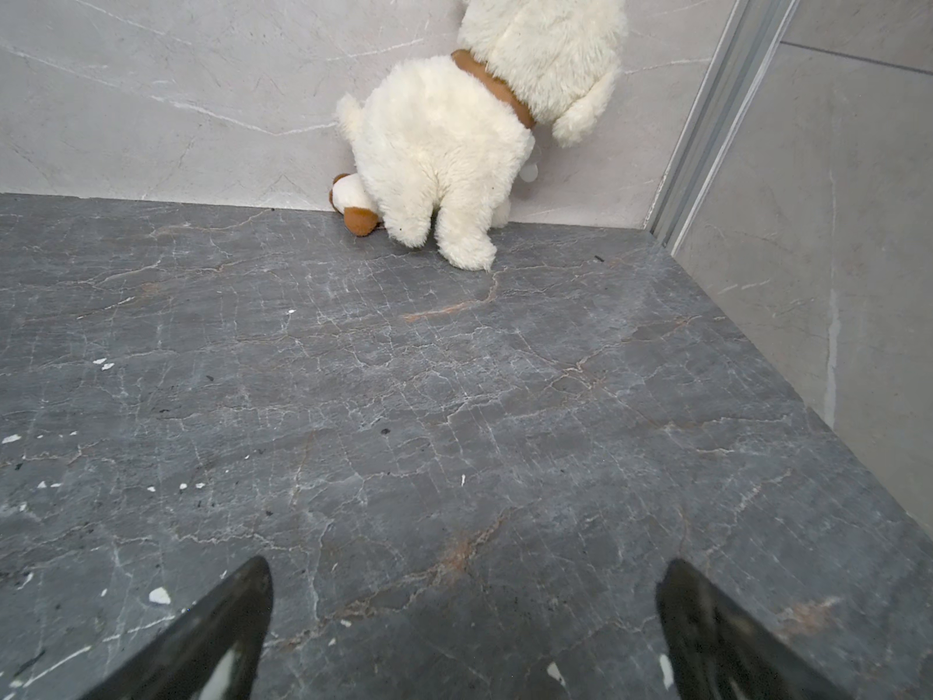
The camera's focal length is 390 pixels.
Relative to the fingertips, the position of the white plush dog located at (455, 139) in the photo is higher.
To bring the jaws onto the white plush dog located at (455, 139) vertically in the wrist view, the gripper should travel 0.09 m up.
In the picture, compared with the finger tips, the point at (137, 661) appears lower.
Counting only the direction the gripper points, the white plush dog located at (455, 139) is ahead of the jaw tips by 0.26 m.
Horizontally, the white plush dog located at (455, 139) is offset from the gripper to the left.
